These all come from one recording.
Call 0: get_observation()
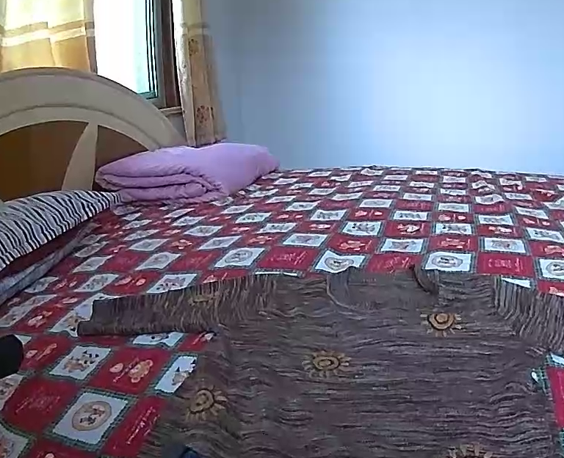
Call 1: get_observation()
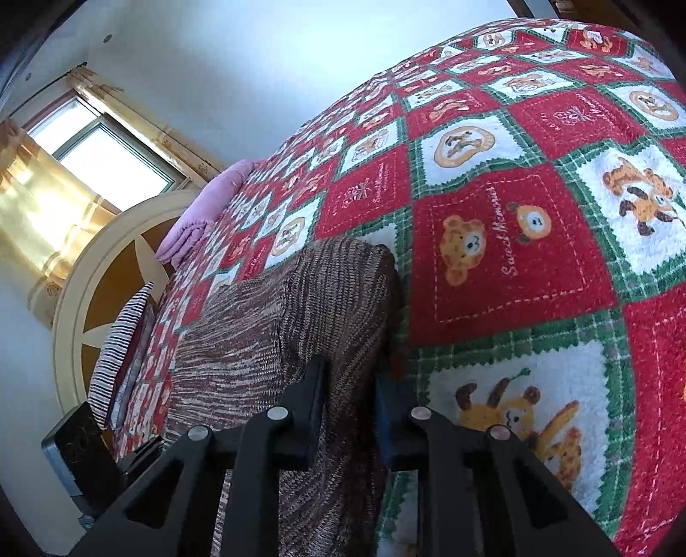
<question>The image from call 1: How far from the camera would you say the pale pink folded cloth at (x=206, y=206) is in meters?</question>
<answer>0.95 metres</answer>
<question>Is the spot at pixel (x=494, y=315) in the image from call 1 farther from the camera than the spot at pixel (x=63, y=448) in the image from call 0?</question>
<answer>Nope</answer>
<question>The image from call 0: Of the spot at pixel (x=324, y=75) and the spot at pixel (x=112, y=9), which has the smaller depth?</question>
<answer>The spot at pixel (x=112, y=9)</answer>
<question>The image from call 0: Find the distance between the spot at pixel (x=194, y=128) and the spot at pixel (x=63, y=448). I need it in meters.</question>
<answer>1.83 metres</answer>
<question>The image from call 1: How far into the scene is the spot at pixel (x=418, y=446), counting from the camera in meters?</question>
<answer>0.06 metres</answer>
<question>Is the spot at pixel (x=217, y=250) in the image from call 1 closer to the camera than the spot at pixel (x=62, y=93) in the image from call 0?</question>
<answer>Yep</answer>
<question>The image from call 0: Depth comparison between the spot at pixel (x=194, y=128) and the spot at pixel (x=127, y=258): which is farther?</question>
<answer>The spot at pixel (x=194, y=128)</answer>
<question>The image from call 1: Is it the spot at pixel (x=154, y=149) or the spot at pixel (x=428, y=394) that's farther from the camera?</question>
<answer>The spot at pixel (x=154, y=149)</answer>
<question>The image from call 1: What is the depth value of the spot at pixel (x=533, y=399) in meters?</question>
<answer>0.07 metres</answer>
